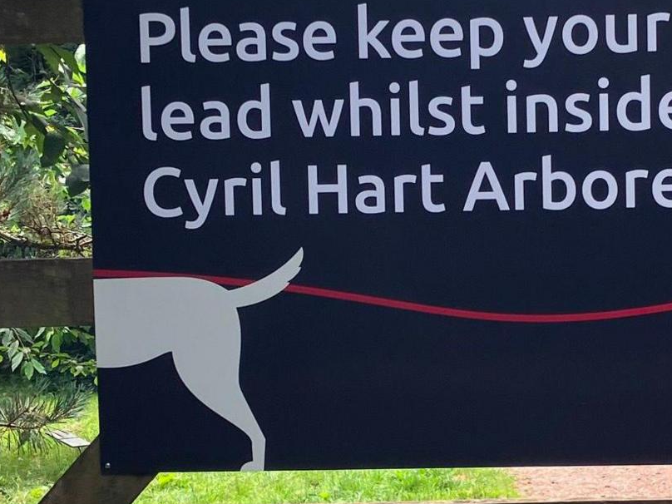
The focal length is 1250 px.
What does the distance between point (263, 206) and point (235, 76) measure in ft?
0.91

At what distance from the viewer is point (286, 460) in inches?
104

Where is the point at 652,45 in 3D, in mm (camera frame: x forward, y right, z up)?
(2452, 637, 418)

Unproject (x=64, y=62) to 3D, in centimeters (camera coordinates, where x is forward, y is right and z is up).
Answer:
(357, -74, 52)

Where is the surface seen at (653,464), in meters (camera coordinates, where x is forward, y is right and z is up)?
(2.48, 0.64, -0.43)

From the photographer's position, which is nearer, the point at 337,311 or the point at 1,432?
the point at 337,311

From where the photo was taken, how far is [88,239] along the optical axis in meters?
3.91

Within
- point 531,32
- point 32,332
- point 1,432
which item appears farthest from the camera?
point 32,332

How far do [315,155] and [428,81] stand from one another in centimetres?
28

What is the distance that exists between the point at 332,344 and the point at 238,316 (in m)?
0.21

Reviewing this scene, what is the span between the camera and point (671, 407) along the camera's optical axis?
249 centimetres

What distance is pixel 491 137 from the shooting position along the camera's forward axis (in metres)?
2.54

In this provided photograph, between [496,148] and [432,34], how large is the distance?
10.5 inches

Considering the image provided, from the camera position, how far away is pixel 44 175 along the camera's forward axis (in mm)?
3933

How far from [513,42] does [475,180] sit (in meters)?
0.29

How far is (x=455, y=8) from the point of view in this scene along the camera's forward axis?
2.54 m

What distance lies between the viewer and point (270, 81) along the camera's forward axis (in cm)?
261

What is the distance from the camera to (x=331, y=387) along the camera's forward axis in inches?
104

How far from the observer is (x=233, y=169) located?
2.64 metres

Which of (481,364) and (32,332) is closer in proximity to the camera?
(481,364)

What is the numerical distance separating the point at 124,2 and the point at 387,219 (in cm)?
71

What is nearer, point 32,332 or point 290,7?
point 290,7

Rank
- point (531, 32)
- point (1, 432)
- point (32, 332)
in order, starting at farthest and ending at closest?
point (32, 332)
point (1, 432)
point (531, 32)
